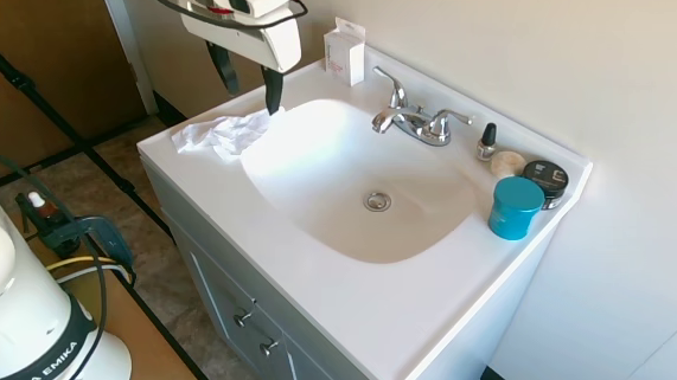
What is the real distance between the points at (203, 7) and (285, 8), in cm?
13.0
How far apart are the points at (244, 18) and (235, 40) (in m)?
0.064
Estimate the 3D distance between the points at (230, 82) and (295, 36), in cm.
17.9
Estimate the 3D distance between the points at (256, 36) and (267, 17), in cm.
4.1
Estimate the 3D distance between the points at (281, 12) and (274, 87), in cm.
12.0
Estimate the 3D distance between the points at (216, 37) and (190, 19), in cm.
5.1
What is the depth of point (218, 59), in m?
0.695
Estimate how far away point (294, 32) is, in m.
0.596
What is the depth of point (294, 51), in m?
0.607
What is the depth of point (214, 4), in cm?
57.0
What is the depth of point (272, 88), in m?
0.666
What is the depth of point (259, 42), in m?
0.601
